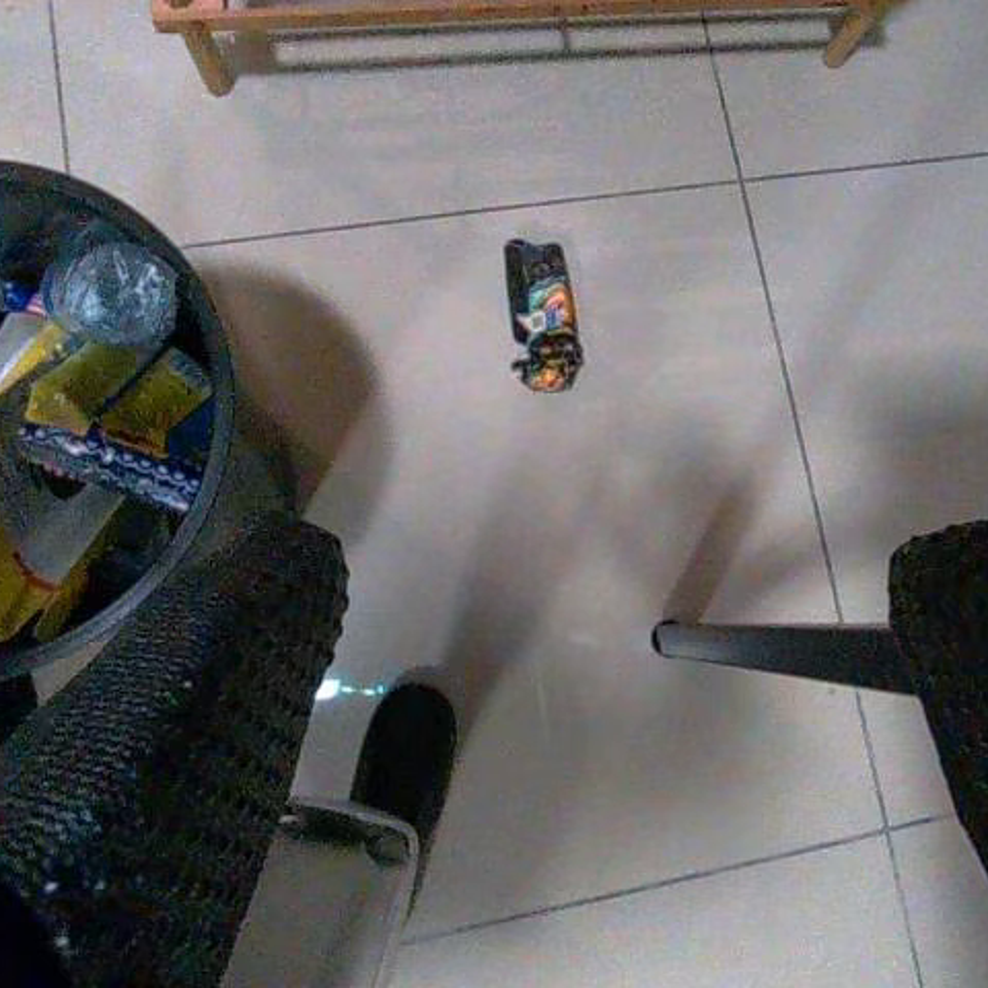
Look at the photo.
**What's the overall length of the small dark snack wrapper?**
4.9 in

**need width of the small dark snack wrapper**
2.2 in

